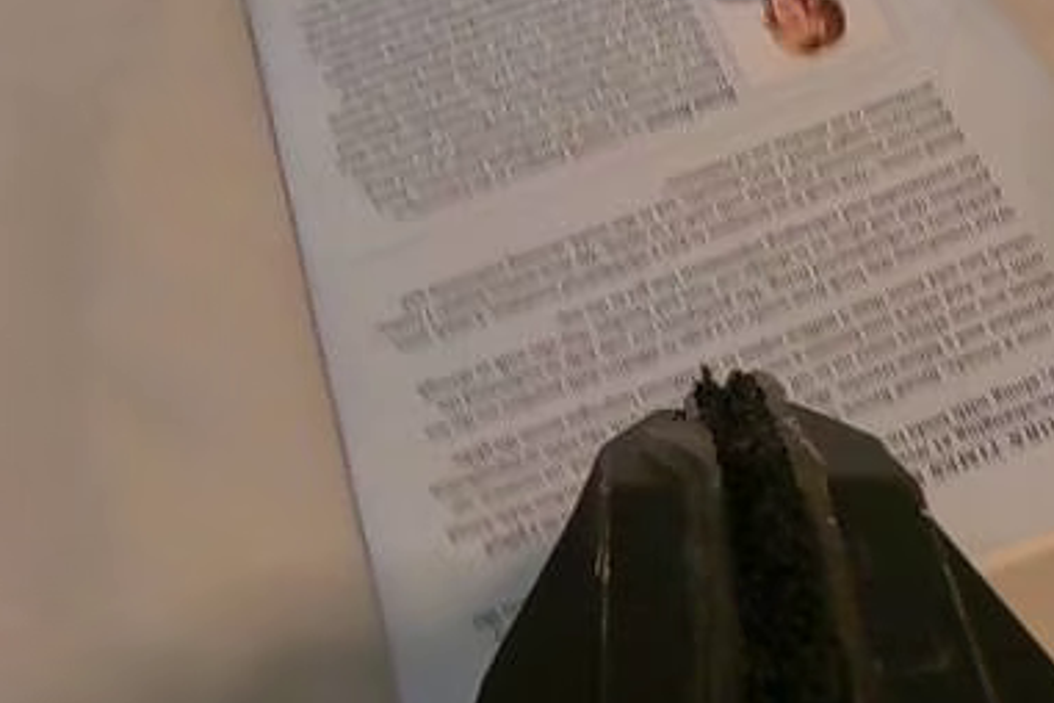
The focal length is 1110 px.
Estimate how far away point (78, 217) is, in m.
0.224
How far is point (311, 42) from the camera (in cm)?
23.7
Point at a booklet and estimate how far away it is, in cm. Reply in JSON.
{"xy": [645, 89], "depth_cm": 22.0}
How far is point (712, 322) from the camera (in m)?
0.197
